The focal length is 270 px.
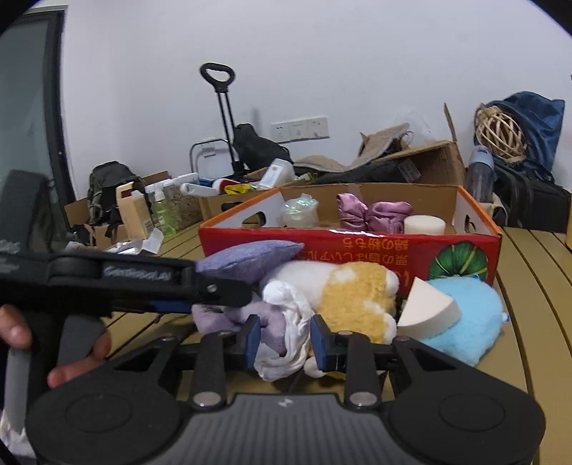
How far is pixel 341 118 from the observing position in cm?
90.2

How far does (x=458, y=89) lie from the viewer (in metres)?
0.642

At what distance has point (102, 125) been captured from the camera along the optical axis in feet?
4.425

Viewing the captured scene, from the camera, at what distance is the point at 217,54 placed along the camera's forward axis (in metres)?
0.954

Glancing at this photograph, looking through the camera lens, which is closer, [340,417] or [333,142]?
[340,417]

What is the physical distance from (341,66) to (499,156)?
64.5cm

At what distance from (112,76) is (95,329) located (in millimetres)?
2051

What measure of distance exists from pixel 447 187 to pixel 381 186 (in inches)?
4.32

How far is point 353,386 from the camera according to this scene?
0.206 feet

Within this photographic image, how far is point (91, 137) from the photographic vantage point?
1312 mm

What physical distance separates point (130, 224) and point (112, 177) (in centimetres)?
105.0

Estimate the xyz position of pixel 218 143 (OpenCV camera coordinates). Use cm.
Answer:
(-32.6, -55.3, 117.1)

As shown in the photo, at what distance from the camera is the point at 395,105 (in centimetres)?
78.6

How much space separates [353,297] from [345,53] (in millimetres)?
1011

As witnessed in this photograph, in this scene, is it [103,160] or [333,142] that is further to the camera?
[103,160]

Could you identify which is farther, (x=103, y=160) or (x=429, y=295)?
(x=103, y=160)

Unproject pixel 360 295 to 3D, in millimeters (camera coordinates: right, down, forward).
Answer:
(49, 24, 171)

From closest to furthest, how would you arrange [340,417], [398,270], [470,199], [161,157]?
[340,417], [398,270], [470,199], [161,157]

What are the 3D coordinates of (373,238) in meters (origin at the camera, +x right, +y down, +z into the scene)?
(0.073, -0.017, 0.217)

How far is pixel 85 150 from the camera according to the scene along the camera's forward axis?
1.305 meters

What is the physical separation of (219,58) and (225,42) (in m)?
0.089

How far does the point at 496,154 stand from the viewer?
578 millimetres

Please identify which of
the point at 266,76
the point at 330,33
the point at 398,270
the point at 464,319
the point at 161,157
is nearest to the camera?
the point at 464,319
